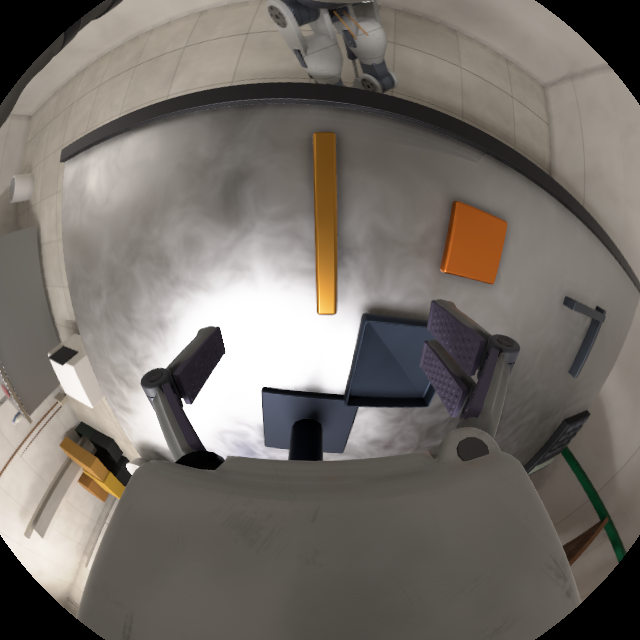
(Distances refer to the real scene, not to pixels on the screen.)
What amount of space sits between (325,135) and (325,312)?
0.590 ft

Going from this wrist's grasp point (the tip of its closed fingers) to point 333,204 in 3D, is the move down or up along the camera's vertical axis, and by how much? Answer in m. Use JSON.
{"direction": "up", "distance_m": 0.118}

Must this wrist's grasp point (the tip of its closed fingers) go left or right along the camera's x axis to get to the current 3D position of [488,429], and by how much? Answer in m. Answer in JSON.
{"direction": "right", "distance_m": 0.041}

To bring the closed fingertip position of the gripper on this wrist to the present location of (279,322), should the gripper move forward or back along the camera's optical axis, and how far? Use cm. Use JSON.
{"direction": "forward", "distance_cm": 14.0}

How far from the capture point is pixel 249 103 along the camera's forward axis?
16.1 centimetres

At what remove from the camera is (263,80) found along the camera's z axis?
2.209 feet

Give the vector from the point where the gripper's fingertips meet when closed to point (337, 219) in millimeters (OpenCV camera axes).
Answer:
(15, -113, 92)

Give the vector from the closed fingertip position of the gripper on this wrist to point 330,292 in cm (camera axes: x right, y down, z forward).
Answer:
(0.8, -3.8, 10.4)

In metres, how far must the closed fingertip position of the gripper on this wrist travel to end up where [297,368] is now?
0.178

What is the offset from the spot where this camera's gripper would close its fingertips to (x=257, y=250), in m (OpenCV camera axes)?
(-0.069, -0.084, 0.105)

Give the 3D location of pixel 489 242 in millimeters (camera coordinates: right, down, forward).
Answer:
(200, -91, 213)

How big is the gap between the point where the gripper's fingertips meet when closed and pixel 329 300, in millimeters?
112

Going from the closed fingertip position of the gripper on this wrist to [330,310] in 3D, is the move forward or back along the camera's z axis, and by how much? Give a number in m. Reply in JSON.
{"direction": "forward", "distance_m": 0.112}

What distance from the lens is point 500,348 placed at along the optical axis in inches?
2.73

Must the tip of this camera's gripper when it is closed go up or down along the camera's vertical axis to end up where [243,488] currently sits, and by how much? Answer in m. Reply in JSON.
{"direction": "down", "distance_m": 0.018}

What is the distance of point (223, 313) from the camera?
10.43 inches

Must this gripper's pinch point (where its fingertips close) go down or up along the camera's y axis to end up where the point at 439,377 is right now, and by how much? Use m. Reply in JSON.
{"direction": "down", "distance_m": 0.021}

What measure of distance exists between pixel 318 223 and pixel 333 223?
0.014 metres

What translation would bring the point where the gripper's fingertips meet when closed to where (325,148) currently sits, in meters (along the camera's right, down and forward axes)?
(0.003, -0.169, 0.045)

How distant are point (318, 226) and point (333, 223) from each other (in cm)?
1.4
